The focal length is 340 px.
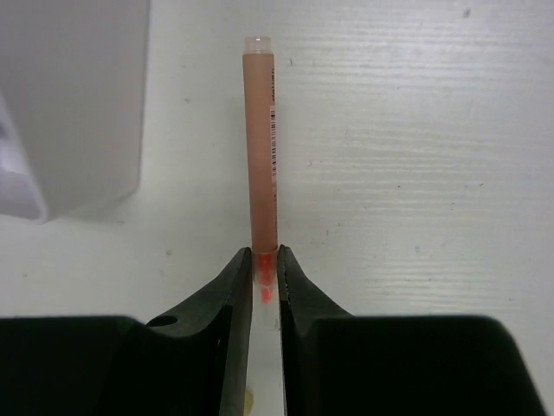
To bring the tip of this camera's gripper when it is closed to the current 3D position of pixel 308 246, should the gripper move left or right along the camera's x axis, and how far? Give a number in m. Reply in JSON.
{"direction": "right", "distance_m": 0.022}

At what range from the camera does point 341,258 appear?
0.636ft

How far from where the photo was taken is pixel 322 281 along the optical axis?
19.8 centimetres

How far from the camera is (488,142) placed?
0.565 ft

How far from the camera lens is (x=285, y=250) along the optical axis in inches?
5.34

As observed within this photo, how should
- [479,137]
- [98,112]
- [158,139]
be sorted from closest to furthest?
1. [98,112]
2. [479,137]
3. [158,139]

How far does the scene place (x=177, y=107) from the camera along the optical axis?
18.7cm

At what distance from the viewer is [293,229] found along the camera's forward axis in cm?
19.4

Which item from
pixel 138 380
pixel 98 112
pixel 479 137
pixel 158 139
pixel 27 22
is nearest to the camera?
pixel 138 380

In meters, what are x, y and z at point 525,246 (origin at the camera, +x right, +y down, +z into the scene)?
(0.132, 0.019, 0.181)

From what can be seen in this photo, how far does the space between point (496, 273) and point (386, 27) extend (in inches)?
5.60

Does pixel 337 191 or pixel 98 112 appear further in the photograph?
pixel 337 191

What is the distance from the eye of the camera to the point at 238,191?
0.633ft

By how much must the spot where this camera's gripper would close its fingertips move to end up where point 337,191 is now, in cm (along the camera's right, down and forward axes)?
(3.7, -3.0, 3.7)

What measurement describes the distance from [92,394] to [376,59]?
18.0cm

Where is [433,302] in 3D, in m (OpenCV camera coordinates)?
(0.088, 0.052, 0.193)

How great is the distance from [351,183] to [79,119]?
0.431 ft

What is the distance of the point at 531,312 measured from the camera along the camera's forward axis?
7.38 inches

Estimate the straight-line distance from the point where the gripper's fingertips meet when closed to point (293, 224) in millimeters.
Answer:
47

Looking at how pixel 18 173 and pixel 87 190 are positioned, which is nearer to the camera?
pixel 87 190

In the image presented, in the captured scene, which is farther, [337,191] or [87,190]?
[337,191]

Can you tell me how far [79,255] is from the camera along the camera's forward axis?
21.4 cm

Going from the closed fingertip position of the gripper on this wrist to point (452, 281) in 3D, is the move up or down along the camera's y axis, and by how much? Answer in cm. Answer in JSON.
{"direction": "down", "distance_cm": 2.0}

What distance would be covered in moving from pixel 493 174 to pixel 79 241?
0.24 meters

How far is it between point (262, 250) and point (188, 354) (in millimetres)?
94

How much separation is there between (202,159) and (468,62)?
0.14 m

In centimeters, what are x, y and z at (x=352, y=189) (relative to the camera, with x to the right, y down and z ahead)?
(4.0, -1.1, 18.5)
